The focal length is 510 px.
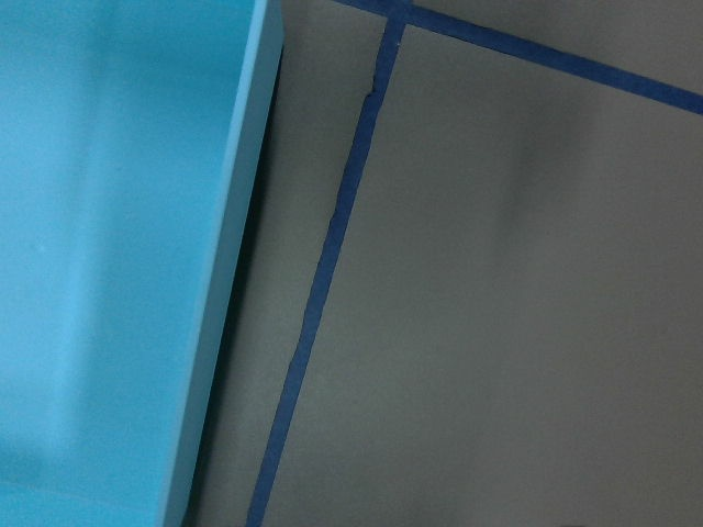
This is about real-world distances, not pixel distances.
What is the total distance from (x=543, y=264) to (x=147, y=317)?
0.775 ft

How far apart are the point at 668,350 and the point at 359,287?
19.3 centimetres

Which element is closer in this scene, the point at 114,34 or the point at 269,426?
the point at 114,34

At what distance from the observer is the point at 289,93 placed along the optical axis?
28.3 cm

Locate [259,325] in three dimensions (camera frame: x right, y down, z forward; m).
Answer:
(-0.056, 0.038, 0.303)

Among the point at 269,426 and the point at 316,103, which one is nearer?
the point at 316,103

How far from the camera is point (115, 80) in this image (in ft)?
0.919

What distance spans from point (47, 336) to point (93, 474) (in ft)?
0.301

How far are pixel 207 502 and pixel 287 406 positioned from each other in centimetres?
8.2

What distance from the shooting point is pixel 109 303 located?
299 millimetres

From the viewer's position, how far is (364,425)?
31.4 centimetres

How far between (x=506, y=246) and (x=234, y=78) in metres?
0.182

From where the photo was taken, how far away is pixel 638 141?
0.951ft

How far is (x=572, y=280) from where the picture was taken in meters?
0.302

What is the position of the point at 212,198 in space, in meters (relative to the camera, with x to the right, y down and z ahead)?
(-0.080, -0.037, 0.291)

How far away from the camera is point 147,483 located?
0.317 metres

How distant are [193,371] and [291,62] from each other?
0.575 feet

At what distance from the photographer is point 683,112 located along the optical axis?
288 millimetres

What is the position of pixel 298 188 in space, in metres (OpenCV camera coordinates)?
(-0.031, -0.042, 0.291)

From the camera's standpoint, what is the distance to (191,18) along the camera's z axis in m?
0.276
